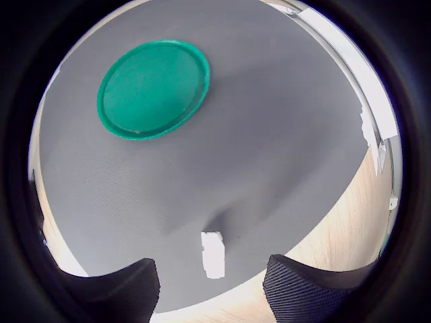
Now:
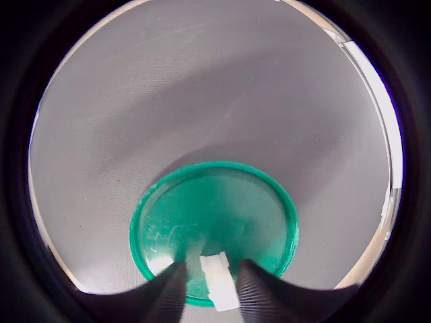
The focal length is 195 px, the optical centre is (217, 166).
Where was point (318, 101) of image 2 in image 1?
[230, 22]
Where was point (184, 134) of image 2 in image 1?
[146, 38]
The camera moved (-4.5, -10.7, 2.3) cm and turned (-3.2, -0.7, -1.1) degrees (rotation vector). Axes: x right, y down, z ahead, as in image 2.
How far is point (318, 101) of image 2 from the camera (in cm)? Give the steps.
Match in image 1: (230, 22)
Lens distortion: too large to triangulate
Depth by eye ≈ 9.2 cm
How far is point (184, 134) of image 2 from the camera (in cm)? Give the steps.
Match in image 1: (146, 38)
Lens distortion: too large to triangulate
Depth by eye ≈ 8.2 cm
